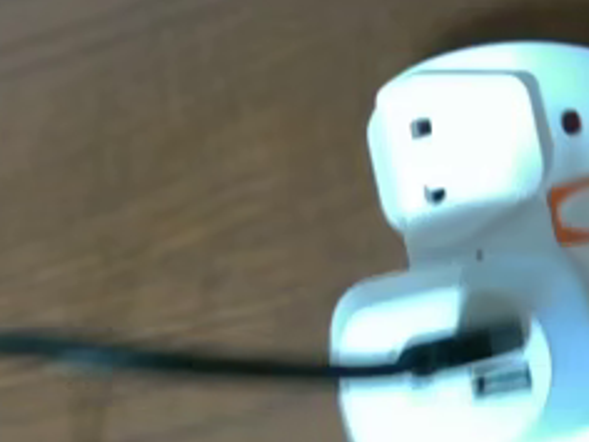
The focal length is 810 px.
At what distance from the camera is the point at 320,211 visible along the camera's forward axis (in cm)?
26.8

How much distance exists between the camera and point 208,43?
0.293m

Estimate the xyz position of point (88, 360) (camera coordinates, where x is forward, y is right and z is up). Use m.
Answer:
(0.314, -0.075, -0.053)

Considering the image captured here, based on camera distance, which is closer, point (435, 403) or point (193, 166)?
point (435, 403)

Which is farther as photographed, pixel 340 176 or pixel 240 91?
pixel 240 91

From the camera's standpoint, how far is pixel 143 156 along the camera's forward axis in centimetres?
30.5

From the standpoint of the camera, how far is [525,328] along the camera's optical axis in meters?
0.173

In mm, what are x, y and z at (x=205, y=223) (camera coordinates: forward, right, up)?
(291, -29, -1)

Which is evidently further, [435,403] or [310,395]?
[310,395]

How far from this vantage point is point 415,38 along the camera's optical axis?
25.4 cm

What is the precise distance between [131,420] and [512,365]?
0.173 m

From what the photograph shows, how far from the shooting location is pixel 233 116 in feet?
0.939

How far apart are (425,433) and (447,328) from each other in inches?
1.07

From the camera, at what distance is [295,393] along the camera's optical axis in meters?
0.270

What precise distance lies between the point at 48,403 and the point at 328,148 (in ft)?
0.496

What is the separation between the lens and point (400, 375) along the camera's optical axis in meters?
0.188

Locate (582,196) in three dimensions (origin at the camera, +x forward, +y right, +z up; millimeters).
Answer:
(202, 74, 7)

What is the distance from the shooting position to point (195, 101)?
0.965ft

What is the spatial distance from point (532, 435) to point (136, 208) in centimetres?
17.9

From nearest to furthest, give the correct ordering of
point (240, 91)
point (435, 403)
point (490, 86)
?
point (435, 403), point (490, 86), point (240, 91)

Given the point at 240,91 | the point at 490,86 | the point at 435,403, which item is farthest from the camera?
the point at 240,91

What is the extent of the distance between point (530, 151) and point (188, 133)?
13.4 centimetres

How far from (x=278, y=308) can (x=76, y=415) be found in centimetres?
9.8
